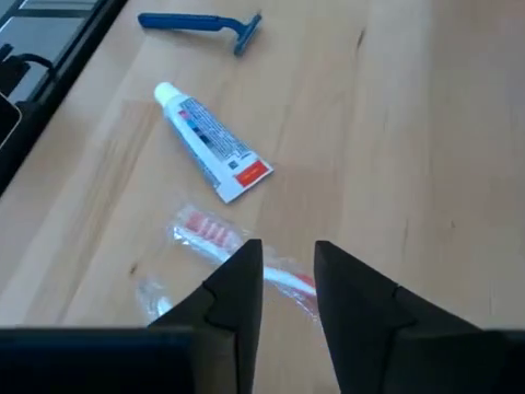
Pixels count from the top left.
Q: Which side would I find the dark blue razor near (154, 21) on relative to my fingers, left or right? Answer in a sentence.
A: Relative to my fingers, the dark blue razor near (154, 21) is on my left.
Q: How much does the wrist need to advance for the fingertips to be even with the small tube near (234, 169)? Answer in a sentence.
A: The remaining forward travel before the fingers are even with the small tube near (234, 169) is 11.8 centimeters.
Q: Check: the small tube near (234, 169) lies to the left of the end effector?
A: Yes.
Q: In the direction the fingers point, how far is the dark blue razor near (154, 21) ahead of the jaws? Answer in a sentence.
A: The approach depth from the fingertips to the dark blue razor near (154, 21) is about 24.8 centimeters.
Q: tell me up or down in the wrist image to point at the dark blue razor near (154, 21)
Answer in a sentence.
A: In the camera picture, the jaws need to travel toward the dark blue razor near (154, 21) by going up.
